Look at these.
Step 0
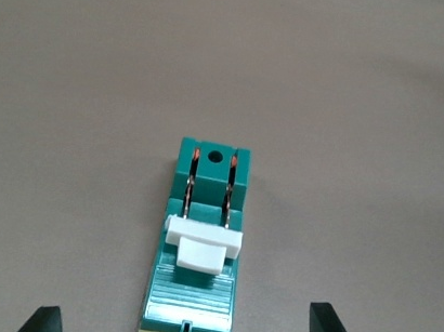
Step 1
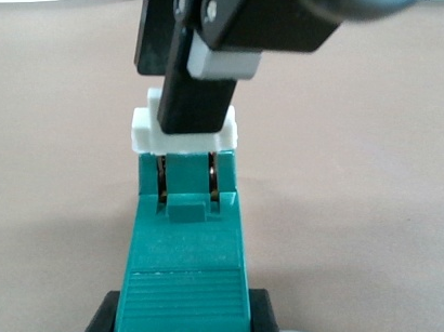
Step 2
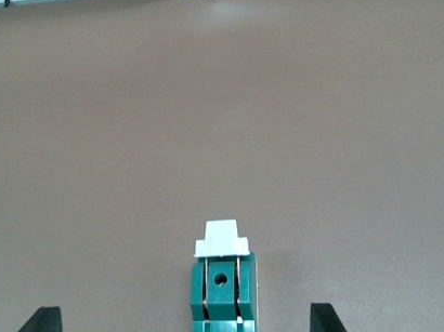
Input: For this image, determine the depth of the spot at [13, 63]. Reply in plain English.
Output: Somewhere near 51.3 centimetres.
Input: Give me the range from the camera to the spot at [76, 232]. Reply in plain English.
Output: 37.0 centimetres, roughly.
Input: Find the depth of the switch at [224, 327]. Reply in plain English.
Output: That's 27.8 centimetres.
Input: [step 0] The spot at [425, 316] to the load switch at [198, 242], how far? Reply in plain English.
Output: Approximately 14.9 centimetres.
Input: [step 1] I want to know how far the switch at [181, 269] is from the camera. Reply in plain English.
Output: 14.0 centimetres.
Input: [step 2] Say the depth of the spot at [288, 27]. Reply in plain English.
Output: 48.2 centimetres from the camera.
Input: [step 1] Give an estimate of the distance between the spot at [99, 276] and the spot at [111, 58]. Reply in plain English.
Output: Around 25.0 centimetres.
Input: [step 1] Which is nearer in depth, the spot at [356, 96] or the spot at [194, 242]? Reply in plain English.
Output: The spot at [194, 242], it seems.
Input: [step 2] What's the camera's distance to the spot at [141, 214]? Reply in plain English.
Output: 37.2 centimetres.
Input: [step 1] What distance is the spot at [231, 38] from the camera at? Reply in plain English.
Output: I'd say 10.4 centimetres.
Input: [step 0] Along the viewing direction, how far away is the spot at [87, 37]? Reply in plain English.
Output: That's 34.5 centimetres.
